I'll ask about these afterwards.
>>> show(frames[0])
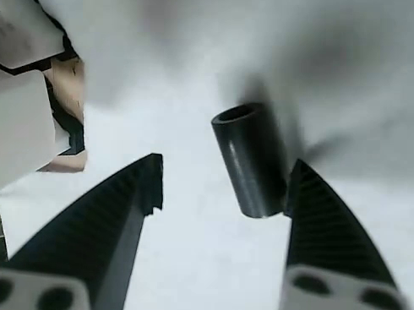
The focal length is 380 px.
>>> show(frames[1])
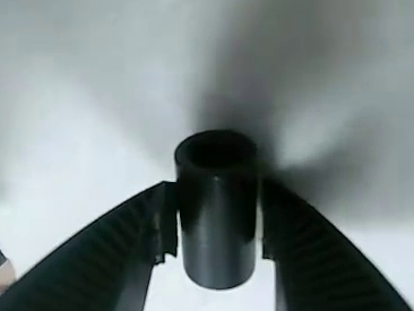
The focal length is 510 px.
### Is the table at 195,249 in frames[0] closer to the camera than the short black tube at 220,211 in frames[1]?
no

